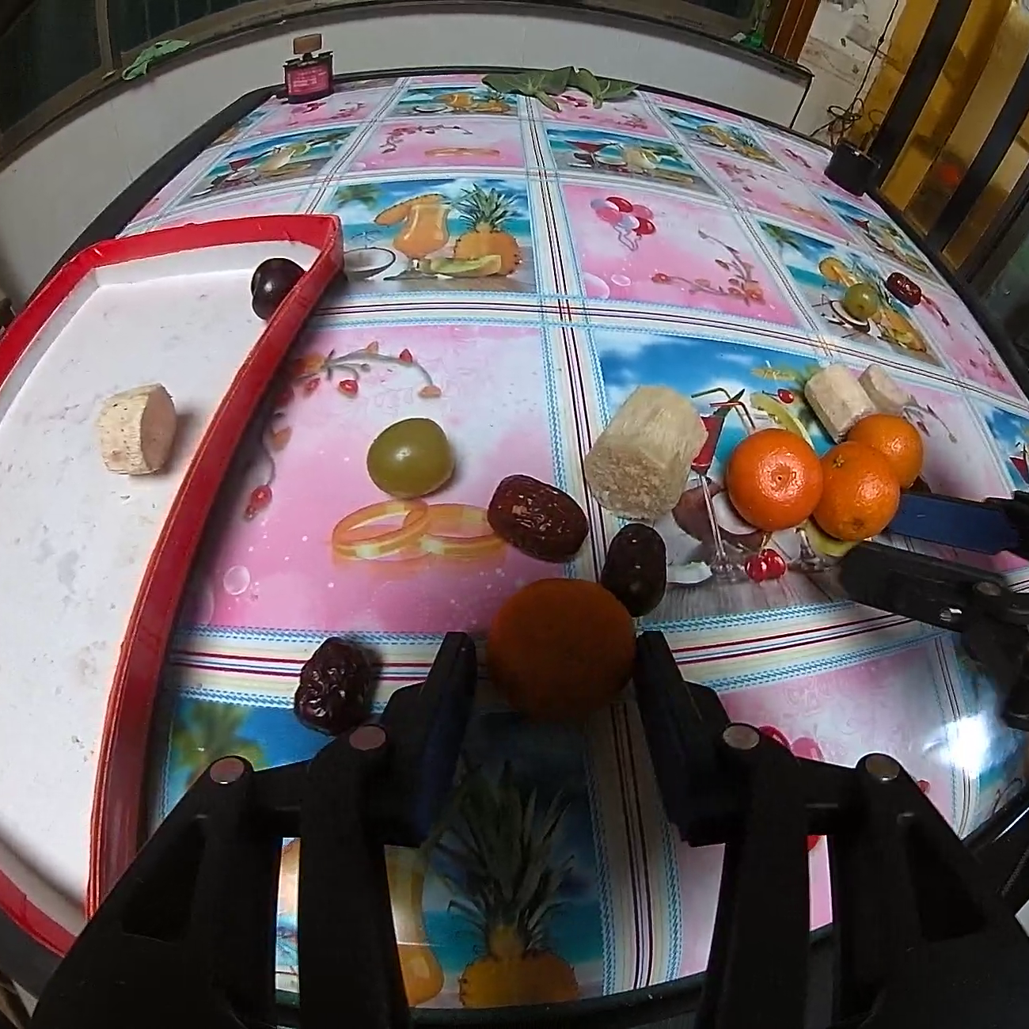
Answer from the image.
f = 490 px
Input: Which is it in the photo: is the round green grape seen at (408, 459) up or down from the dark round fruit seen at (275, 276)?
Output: down
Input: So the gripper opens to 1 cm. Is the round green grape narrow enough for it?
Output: no
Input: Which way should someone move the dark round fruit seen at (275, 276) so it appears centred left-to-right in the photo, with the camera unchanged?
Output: right
